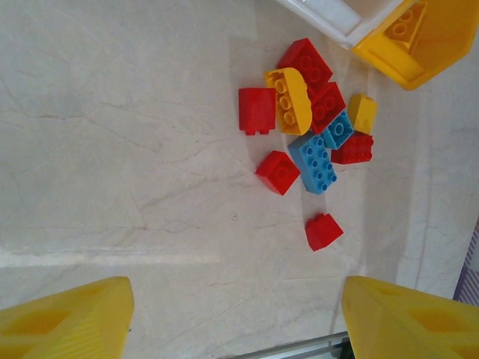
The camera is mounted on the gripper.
Input: Picture a shutter sliding down over the image from the top. Which gets covered first: the red lego at (x=277, y=171) or the yellow lego at (x=293, y=104)?
Output: the yellow lego
Input: From the camera's view, to sweep the yellow lego at (x=293, y=104) away from the gripper, do you sweep to the left?
Output: no
